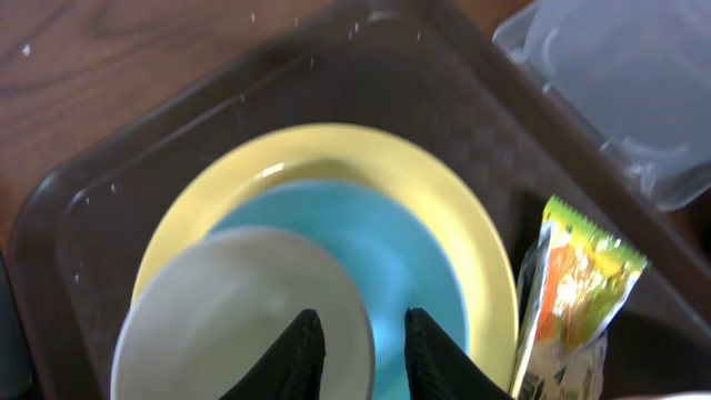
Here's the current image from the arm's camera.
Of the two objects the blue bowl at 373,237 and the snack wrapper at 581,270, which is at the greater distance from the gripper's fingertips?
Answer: the snack wrapper
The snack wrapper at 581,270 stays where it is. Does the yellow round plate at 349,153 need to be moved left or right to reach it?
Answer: right
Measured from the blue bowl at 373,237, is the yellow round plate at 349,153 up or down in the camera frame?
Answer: up
